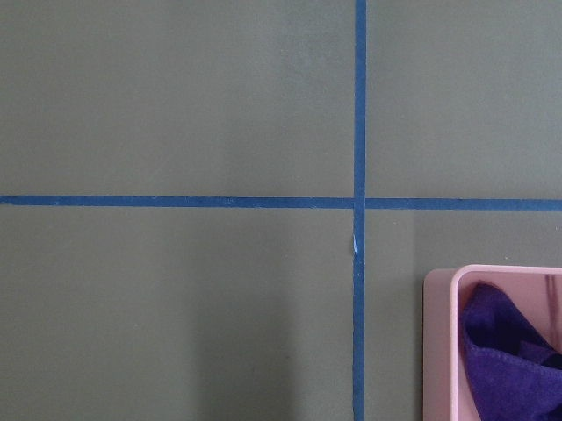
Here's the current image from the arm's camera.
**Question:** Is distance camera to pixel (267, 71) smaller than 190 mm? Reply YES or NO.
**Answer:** NO.

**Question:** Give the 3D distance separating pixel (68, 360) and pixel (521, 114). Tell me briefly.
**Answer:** Best guess: 477 mm.

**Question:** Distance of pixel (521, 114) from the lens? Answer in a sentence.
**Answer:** I'd estimate 366 mm.

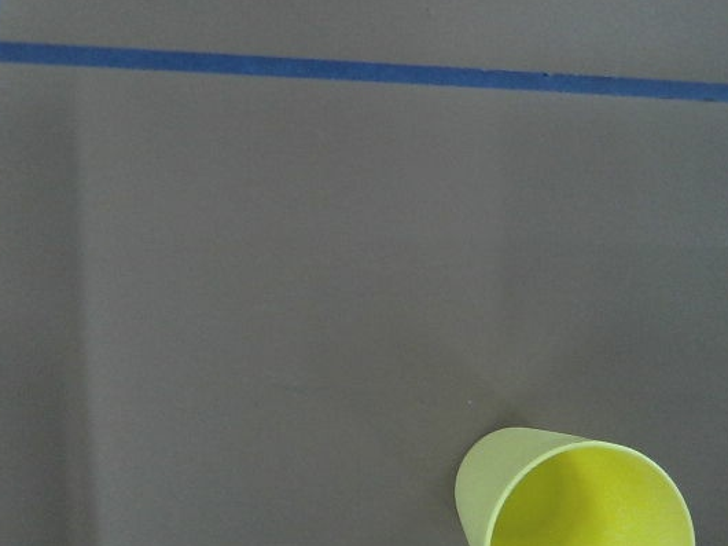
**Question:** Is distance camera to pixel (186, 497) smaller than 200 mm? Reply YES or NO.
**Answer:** NO.

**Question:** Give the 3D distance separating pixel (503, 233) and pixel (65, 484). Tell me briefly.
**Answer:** Best guess: 228 mm.

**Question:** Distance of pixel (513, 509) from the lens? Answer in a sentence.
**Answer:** I'd estimate 295 mm.

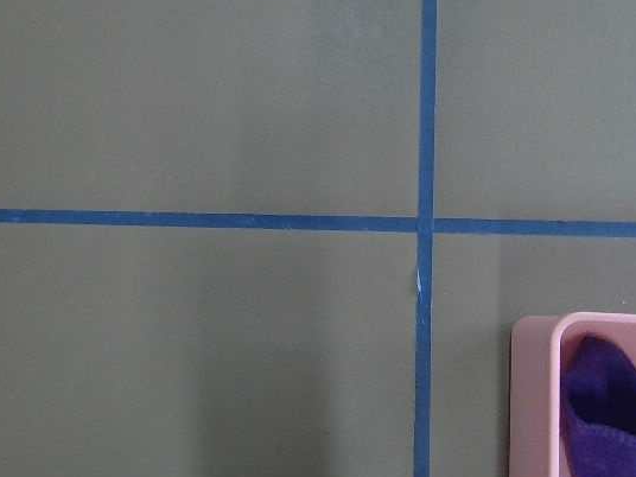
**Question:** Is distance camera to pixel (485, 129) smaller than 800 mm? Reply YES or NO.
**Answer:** YES.

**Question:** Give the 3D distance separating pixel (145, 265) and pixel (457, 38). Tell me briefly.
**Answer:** Best guess: 268 mm.

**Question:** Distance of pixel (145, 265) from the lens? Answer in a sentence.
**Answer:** I'd estimate 384 mm.

